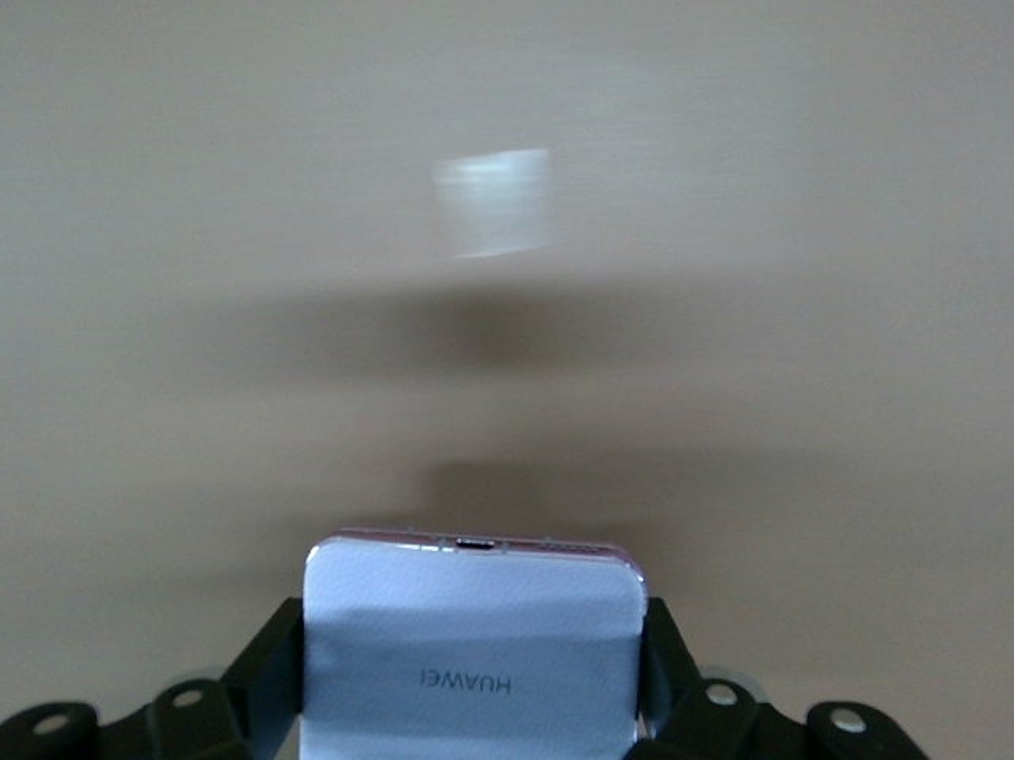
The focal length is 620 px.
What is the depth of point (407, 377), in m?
0.203
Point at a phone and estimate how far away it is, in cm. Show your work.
Location: (455, 648)
Endpoints: (304, 643), (638, 648)
Apparent size = sqrt((638 - 304)^2 + (648 - 643)^2) = 334 px
Real size ≈ 7.2 cm
Distance = focal length * real size / apparent size = 620 * 7.2 / 334 = 13.4 cm
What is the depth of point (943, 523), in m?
0.216
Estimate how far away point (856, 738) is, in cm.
9.5
